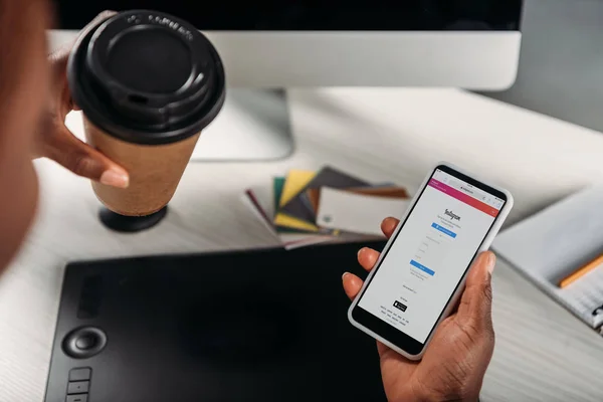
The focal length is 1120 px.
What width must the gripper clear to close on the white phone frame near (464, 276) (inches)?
2.4 in
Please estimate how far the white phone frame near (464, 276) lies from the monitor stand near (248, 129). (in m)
0.289 m
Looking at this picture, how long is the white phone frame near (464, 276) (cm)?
13.4 cm
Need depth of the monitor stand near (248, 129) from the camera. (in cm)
99.4 cm
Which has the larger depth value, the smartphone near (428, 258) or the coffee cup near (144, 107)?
the smartphone
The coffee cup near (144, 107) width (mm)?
81 mm
